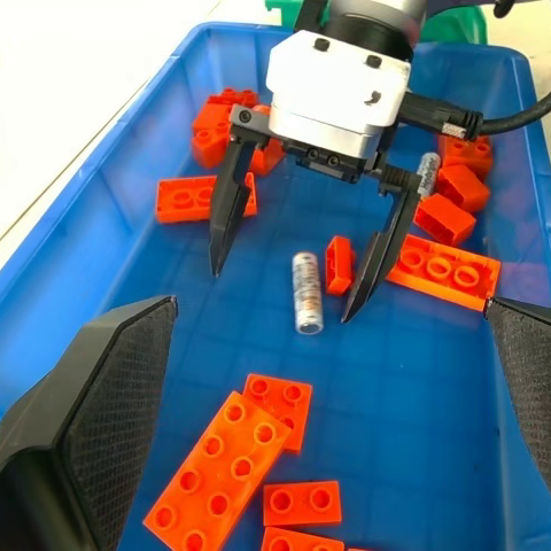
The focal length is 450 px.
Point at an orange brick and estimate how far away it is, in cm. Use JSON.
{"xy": [202, 504], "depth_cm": 16.5}
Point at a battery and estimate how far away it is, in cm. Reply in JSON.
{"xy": [307, 284], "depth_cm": 23.3}
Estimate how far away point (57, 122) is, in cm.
36.7
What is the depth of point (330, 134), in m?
0.174
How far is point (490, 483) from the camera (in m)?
0.182
